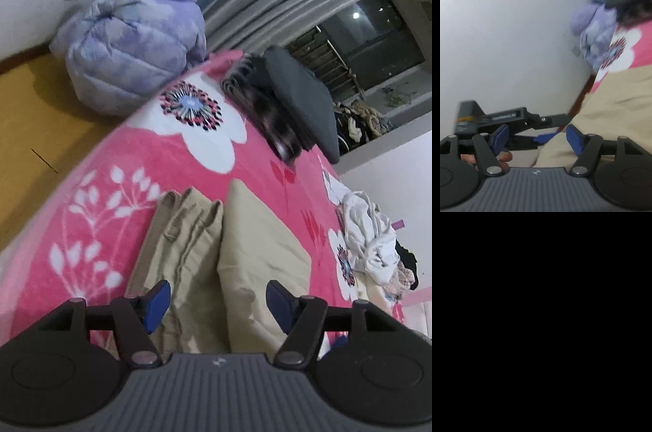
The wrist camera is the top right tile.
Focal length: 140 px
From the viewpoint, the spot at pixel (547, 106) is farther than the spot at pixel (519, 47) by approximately six inches.
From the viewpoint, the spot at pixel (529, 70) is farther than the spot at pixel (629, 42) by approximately twenty-seven inches.
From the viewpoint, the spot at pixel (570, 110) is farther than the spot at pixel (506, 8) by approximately thirteen inches.
